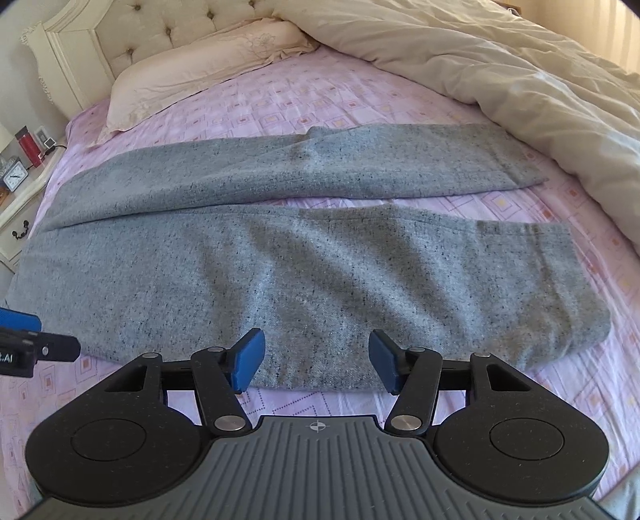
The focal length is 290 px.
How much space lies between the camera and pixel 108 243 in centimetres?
32.9

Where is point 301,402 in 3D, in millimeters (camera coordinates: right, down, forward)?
(-10, 97, 203)

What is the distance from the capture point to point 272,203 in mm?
314

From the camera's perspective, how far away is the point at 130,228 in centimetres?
33.5

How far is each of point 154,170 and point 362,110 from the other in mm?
339

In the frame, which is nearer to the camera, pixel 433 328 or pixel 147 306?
pixel 433 328

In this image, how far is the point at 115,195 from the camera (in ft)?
1.15

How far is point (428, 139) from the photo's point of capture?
34.1 cm

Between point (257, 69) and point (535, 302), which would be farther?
point (257, 69)

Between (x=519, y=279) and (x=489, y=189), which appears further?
(x=489, y=189)

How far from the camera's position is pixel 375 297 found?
0.735 ft

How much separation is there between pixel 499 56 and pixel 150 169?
2.018 ft

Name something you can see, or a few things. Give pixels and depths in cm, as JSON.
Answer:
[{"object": "duvet", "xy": [520, 80], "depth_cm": 28.9}]

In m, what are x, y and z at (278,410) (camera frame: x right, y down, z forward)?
(-0.028, 0.103, 0.202)

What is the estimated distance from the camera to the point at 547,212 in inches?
9.79

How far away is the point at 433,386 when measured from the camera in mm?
71

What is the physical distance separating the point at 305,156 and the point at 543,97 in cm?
33.8

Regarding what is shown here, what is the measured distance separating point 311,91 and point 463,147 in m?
0.31
